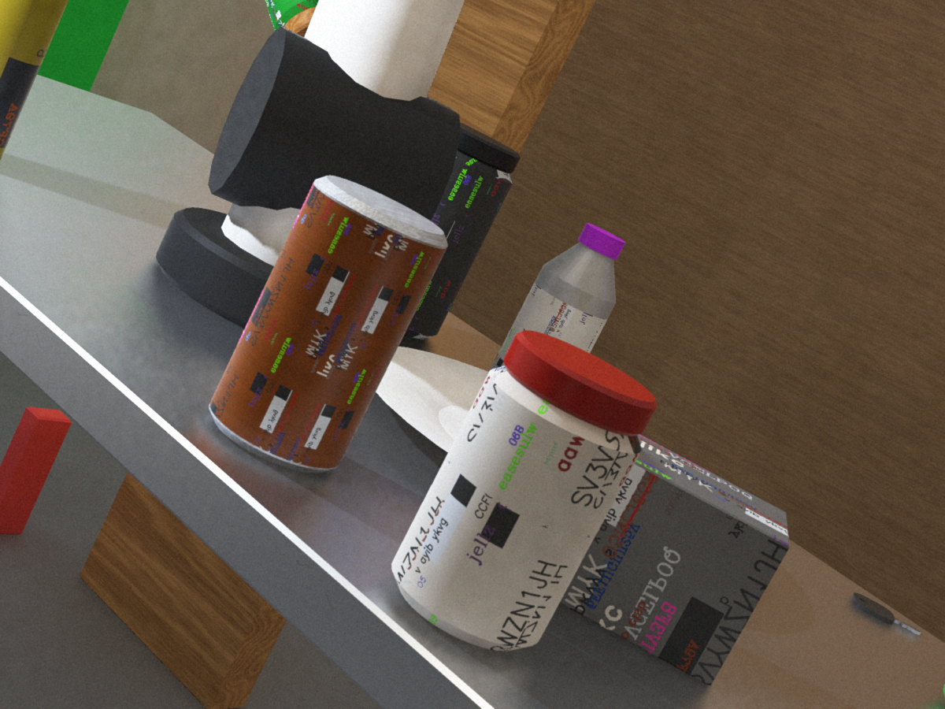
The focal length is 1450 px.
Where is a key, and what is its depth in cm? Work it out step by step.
Pixel: (880, 611)
Opposite edges: (851, 596), (920, 634)
Span in the image = √((920 - 851)² + (634 - 596)²) = 79 px
True span ≈ 4.9 cm
Depth = focal length × true span / span in the image = 1450 × 4.9 / 79 = 89.9 cm
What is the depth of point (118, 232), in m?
0.91
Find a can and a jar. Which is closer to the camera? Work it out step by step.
Can: pixel (326, 325), depth ≈ 62.7 cm
Jar: pixel (522, 492), depth ≈ 53.9 cm
Comparison: 53.9 < 62.7
Closer to the camera: jar
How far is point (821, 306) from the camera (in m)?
4.03
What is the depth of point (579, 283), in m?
0.97
